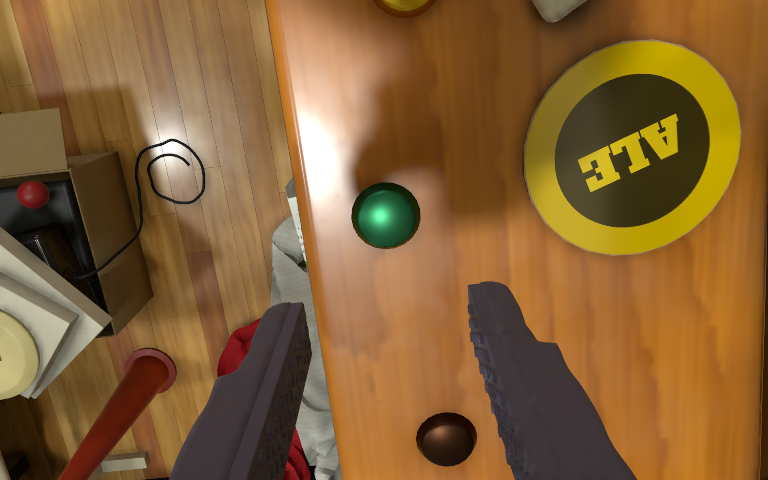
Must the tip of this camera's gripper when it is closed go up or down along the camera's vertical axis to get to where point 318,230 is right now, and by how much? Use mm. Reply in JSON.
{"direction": "up", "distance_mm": 27}

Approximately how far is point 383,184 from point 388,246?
0.093 feet

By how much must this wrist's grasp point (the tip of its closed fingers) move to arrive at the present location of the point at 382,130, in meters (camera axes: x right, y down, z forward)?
(-0.002, -0.071, 0.095)

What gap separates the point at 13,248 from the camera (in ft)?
3.24

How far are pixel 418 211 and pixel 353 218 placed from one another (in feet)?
0.10

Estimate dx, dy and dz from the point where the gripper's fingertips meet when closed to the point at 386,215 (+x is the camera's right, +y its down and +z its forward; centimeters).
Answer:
(0.0, -3.3, 10.0)

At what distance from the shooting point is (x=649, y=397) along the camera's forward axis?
0.30 m

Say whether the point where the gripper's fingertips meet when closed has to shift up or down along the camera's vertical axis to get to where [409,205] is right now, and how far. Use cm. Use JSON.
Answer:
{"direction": "up", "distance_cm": 3.8}

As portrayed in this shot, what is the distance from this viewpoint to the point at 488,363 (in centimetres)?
13.4

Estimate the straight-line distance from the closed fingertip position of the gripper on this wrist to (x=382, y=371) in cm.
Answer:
13.8

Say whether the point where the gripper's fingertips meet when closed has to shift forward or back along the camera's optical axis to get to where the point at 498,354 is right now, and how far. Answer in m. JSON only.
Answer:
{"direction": "back", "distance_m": 0.042}

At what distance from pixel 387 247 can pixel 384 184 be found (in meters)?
0.03

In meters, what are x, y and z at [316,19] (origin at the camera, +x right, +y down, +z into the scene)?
(-0.028, -0.092, 0.248)

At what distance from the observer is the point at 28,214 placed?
1084 millimetres

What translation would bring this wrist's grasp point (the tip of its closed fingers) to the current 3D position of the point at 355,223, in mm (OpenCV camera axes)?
(-14, -30, 104)

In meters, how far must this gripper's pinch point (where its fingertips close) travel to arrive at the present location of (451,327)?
0.13

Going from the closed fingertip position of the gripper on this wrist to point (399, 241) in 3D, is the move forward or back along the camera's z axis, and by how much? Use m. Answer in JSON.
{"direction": "forward", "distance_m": 0.104}

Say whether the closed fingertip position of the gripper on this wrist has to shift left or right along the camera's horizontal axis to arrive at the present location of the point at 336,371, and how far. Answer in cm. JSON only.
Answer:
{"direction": "left", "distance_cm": 2.5}

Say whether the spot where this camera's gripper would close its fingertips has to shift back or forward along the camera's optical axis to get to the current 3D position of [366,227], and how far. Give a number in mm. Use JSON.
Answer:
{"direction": "forward", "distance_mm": 102}

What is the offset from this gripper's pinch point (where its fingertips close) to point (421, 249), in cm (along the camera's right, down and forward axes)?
(1.6, -1.8, 11.2)
